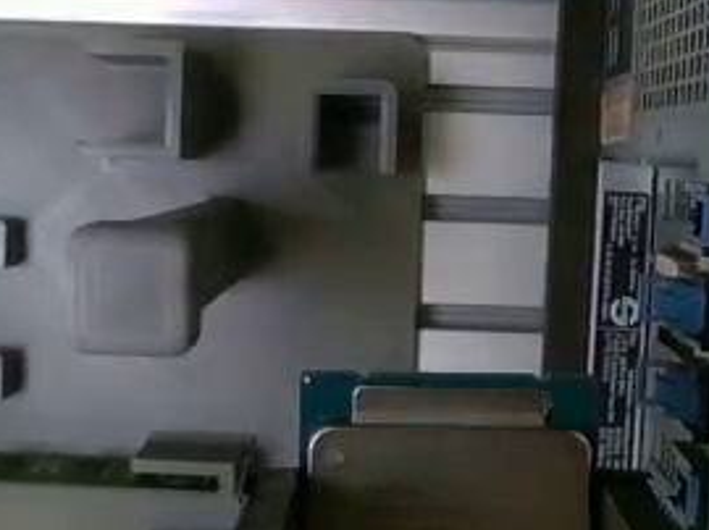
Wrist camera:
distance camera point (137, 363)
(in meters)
0.378

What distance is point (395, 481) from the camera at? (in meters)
0.159

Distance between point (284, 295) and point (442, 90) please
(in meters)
0.093

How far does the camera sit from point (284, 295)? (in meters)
0.374

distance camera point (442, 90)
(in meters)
0.370

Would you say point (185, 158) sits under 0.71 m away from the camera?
Yes.

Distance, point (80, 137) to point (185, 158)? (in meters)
0.054

